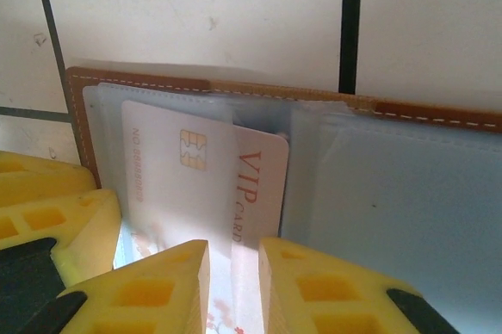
hand lined up w/ the card holder at (433,114) to within 0.03 m?
no
hand lined up w/ the credit card at (201,179) to within 0.04 m?
yes
How deep is the credit card at (201,179) relative to the fingertips, in the gripper's pointing direction? I need it in m. Leave out the unit.
0.013
